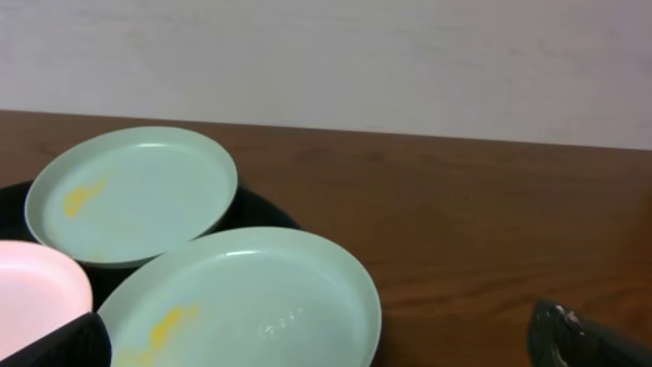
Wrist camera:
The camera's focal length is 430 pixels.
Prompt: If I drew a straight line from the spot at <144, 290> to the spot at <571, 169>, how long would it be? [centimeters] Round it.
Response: 54

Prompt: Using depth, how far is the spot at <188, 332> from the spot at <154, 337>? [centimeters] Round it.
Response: 2

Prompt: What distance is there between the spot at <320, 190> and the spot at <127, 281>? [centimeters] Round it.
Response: 23

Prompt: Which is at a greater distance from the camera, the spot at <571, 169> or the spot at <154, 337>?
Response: spot at <571, 169>

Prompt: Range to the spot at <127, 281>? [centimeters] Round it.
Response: 29

